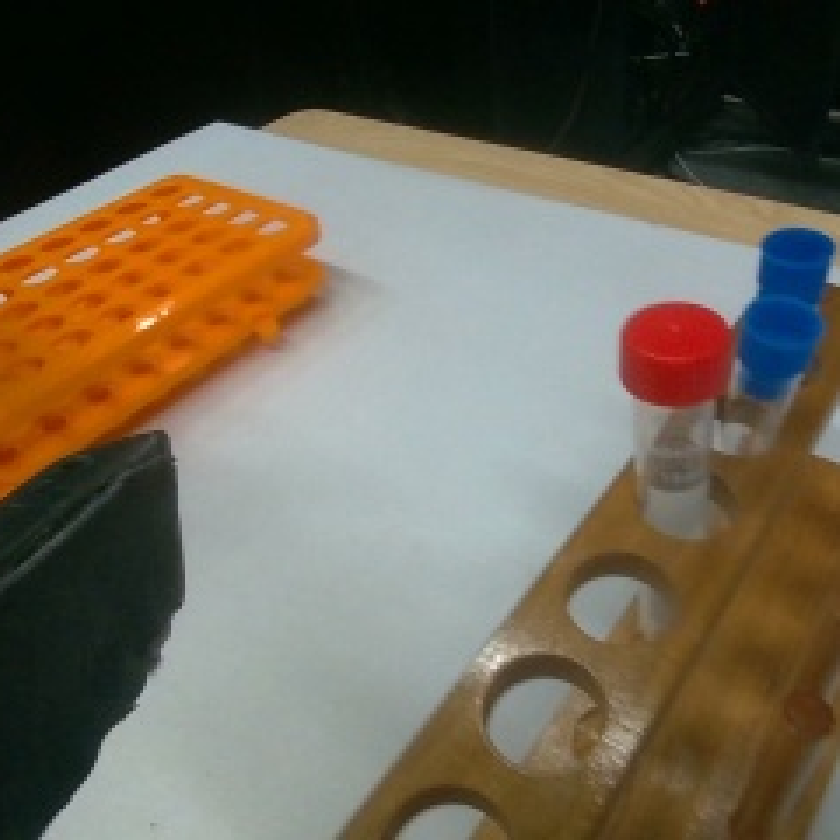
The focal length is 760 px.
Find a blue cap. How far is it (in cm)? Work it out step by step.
Pixel: (799, 250)
Edge pixels: (760, 254), (828, 270)
Size in pixels = √((828 − 760)² + (270 − 254)²) = 70 px
Physical size ≈ 1.5 cm
Depth = focal length × physical size / size in pixels = 760 × 1.5 / 70 = 16.3 cm
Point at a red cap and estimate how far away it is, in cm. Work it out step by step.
Pixel: (677, 334)
Edge pixels: (621, 353), (729, 353)
Size in pixels = 729 − 621 = 108 px
Physical size ≈ 2.0 cm
Depth = focal length × physical size / size in pixels = 760 × 2.0 / 108 = 14.1 cm
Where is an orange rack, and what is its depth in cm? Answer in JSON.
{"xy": [22, 358], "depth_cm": 30.8}
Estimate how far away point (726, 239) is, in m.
0.46
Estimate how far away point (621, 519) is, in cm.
17.1
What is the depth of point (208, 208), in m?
0.41
